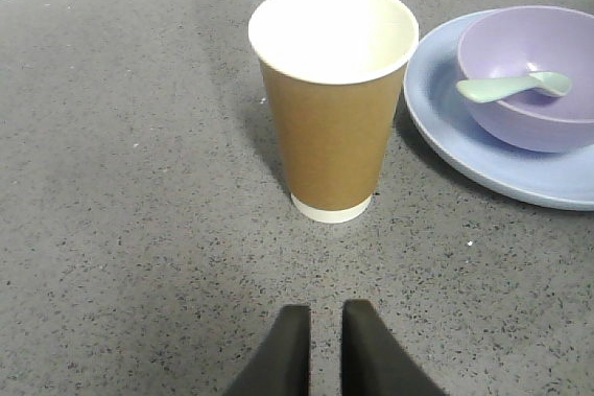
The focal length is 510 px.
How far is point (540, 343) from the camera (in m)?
0.297
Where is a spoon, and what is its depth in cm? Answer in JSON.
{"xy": [550, 83], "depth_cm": 40.5}
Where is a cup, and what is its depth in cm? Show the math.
Pixel: (335, 41)
Endpoints: (273, 115), (401, 82)
Size in pixels = sqrt((401 - 273)^2 + (115 - 82)^2) = 132 px
True size ≈ 7.3 cm
Depth = focal length * true size / size in pixels = 510 * 7.3 / 132 = 28.2 cm
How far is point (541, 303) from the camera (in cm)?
31.3
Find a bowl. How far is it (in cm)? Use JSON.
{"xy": [520, 40], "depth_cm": 41.6}
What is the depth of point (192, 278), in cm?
32.6
